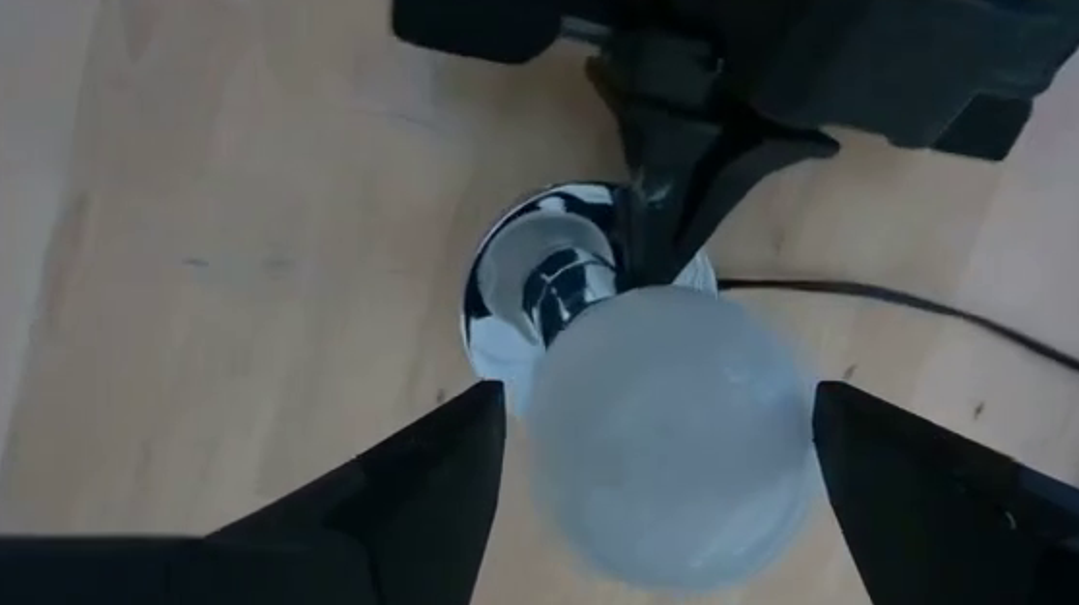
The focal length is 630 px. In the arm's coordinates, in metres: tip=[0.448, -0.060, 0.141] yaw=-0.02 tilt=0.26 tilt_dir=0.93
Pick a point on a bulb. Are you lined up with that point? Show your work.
Bulb: at (673, 435)
Spot straight below the gripper: (656, 402)
Gap right in the image ≈ 0.003 m
Gap up in the image ≈ -0.006 m
Image right, in the arm's axes = (cos(yaw), sin(yaw)) = (cos(-0.02), sin(-0.02)) = (1.000, -0.020)
Image up, in the arm's axes = (-sin(yaw), cos(yaw)) = (0.020, 1.000)
Move = gap right * image right + gap up * image up = 0.003 * (1.000, -0.020) + (-0.006) * (0.020, 1.000) = (0.003, -0.006) m
Target = tip + move = (0.448, -0.060) + (0.003, -0.006) = (0.451, -0.066) m
Length of the move = sqrt(0.003^2 + (-0.006)^2) = 0.007 m
Lined up (within 0.02 m)? 0.007 < 0.02, so yes
